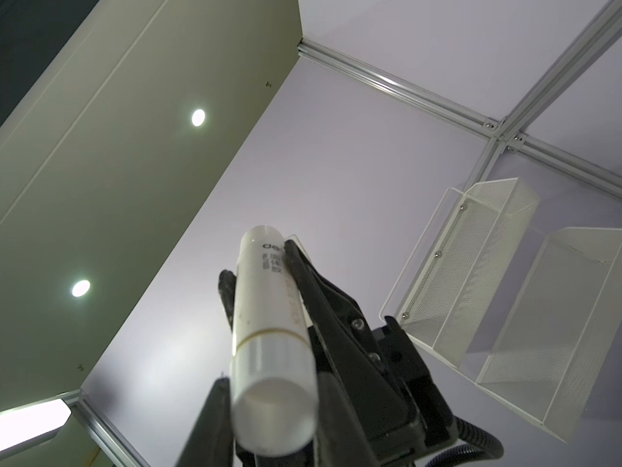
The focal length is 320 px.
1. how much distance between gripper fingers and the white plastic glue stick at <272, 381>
22 mm.
